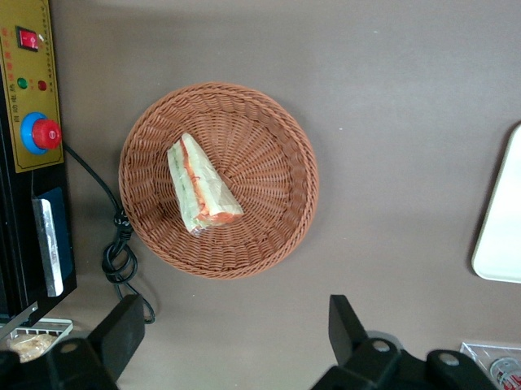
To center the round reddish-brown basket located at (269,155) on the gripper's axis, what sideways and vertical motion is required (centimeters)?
Right by 2.4 centimeters, then up by 6.5 centimeters.
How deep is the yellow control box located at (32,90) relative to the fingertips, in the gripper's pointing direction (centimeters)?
28.4 centimeters.
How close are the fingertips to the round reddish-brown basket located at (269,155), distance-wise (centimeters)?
34.1 centimeters.
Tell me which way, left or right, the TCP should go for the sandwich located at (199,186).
Left.
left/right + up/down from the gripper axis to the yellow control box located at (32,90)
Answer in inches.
Left by 11.5 inches, then up by 6.0 inches.
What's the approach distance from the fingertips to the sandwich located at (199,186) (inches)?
10.1 inches.
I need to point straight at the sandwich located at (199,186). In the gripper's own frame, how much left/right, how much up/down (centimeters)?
Left by 7.0 centimeters, then up by 2.7 centimeters.
